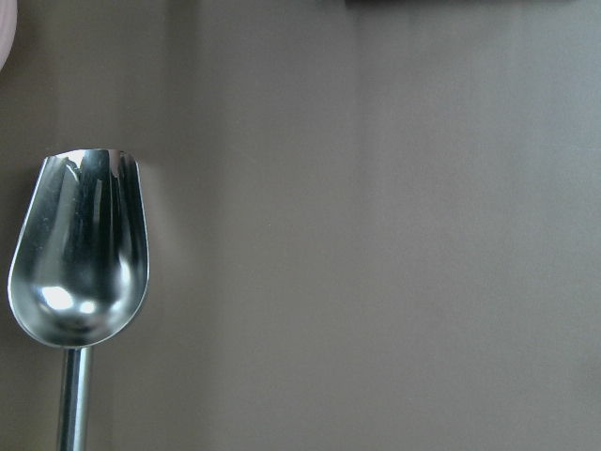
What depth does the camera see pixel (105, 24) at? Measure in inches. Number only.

13.4

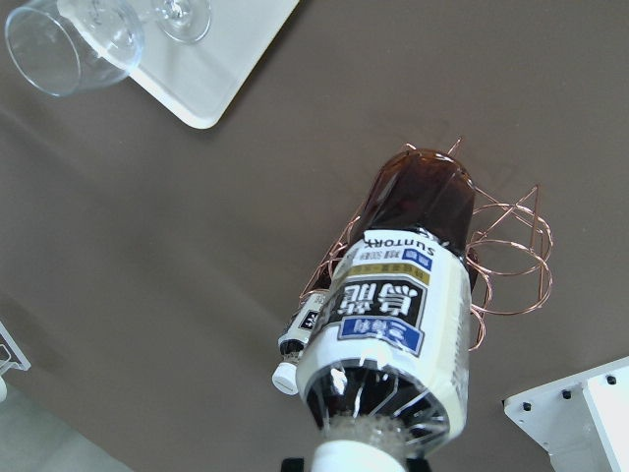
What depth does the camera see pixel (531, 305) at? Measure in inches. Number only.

22.2

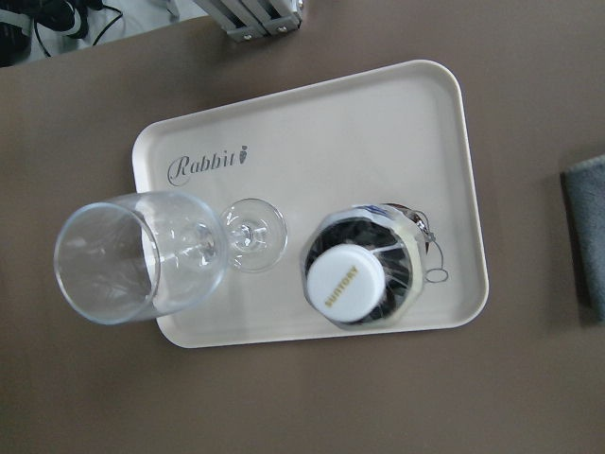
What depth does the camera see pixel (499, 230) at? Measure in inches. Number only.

14.0

